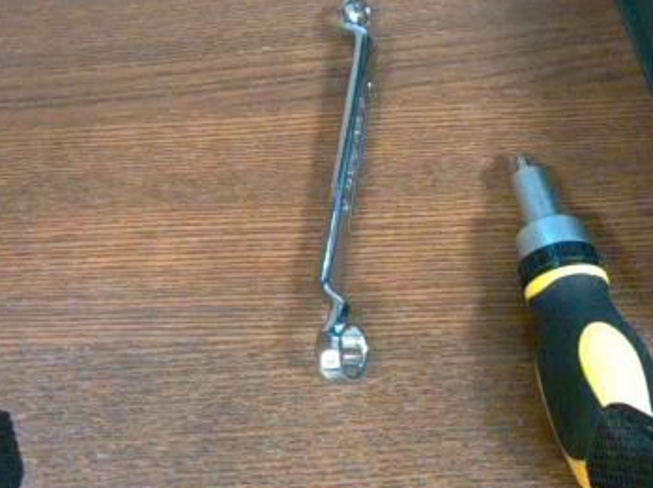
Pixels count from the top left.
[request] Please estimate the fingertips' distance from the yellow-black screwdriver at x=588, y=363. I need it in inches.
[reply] 3.9
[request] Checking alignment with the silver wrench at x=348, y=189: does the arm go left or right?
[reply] right
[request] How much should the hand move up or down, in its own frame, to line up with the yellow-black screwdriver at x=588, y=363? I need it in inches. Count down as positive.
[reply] 1.2
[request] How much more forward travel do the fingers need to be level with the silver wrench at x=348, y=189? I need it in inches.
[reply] 5.4
